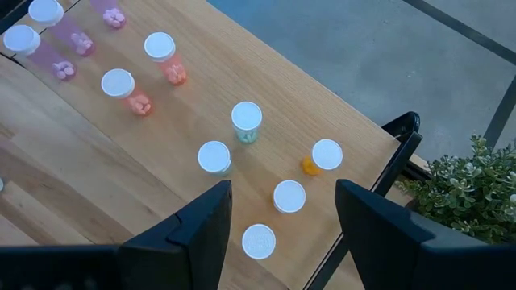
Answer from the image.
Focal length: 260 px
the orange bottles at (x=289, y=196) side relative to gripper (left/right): Right.
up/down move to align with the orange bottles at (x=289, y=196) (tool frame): Down 2 in.
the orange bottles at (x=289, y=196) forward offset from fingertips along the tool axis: 4 in.
